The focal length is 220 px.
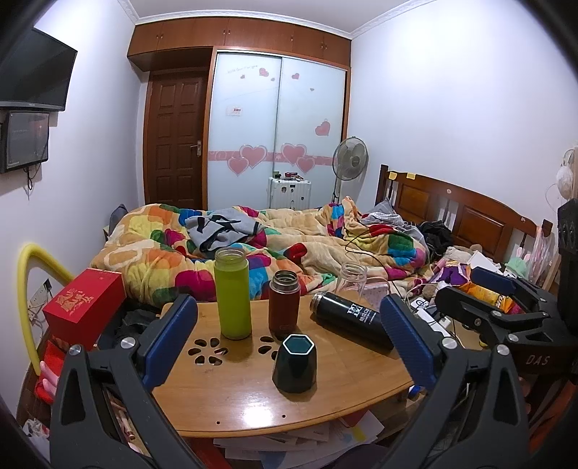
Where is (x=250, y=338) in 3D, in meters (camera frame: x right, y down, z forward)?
(-0.080, 0.213, 0.410)

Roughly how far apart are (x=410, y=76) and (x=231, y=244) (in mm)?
1886

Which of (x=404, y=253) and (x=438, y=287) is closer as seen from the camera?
(x=438, y=287)

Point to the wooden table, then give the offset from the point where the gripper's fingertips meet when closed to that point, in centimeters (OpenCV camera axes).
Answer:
[234,400], offset (-8.6, 22.8, 13.8)

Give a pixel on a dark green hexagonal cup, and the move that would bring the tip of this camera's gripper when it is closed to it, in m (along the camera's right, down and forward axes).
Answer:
[295, 362], offset (0.009, 0.150, 0.148)

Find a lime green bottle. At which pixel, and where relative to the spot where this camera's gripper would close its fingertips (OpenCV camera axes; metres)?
(232, 293), offset (-0.099, 0.069, 0.234)

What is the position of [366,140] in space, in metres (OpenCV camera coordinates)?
(0.789, -0.959, 2.053)

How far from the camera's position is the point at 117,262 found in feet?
1.901

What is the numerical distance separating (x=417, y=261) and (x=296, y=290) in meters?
0.762

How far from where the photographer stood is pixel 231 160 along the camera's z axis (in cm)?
220.8

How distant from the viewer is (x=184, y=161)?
255.1 centimetres

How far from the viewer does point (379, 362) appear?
1.173ft

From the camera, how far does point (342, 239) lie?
110.5 cm

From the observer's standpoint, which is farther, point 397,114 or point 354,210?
point 397,114

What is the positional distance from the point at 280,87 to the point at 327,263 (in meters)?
2.066

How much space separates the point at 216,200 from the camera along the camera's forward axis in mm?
2315

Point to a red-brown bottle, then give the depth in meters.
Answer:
(284, 302), 0.402 meters

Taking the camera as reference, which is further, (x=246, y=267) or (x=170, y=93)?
(x=170, y=93)

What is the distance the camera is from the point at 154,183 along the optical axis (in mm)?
2534

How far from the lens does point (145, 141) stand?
2.271m

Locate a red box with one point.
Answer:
[85, 301]

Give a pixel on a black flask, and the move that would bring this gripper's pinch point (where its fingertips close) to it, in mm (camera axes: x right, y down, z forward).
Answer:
[348,319], offset (122, 142, 291)

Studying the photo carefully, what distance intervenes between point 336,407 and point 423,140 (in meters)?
1.726
